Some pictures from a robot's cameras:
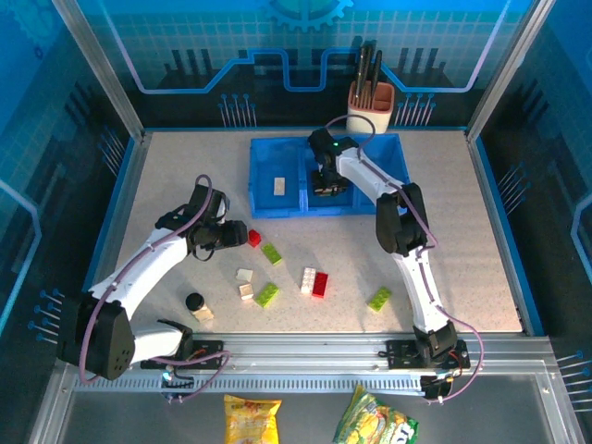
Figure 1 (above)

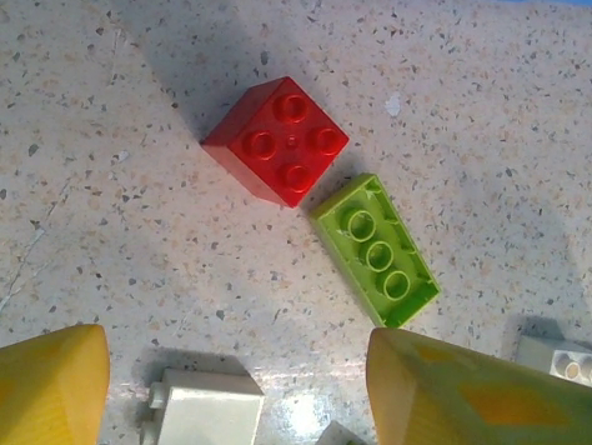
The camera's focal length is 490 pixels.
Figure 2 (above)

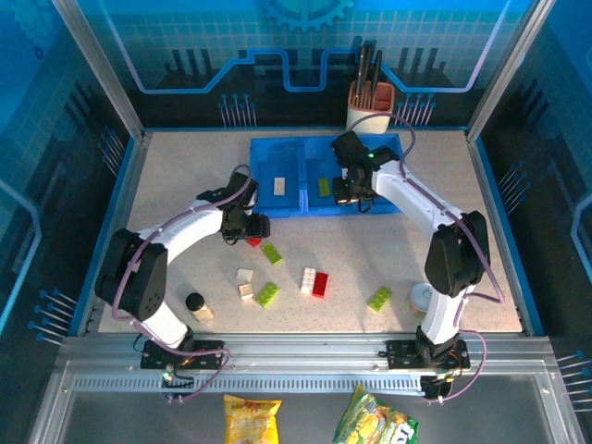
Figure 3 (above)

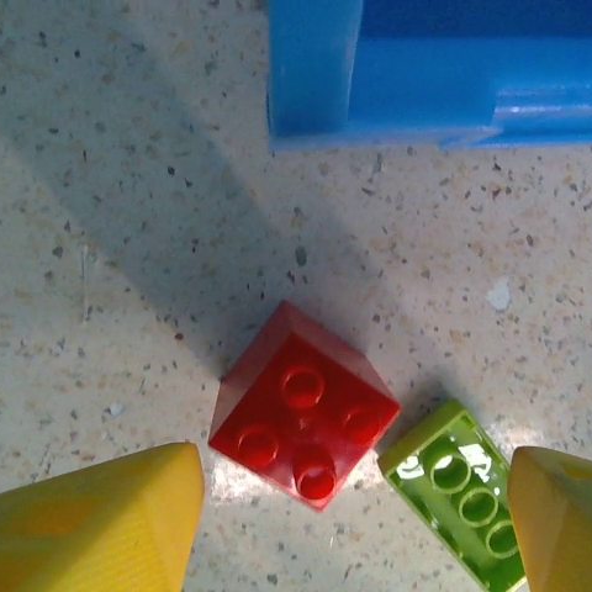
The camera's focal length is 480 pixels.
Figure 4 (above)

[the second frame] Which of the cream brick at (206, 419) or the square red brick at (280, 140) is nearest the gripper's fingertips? My pick is the square red brick.
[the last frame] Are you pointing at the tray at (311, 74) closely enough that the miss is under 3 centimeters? no
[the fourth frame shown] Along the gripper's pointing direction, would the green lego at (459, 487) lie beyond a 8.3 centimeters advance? no
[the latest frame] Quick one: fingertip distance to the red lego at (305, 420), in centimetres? It's 1.7 centimeters.
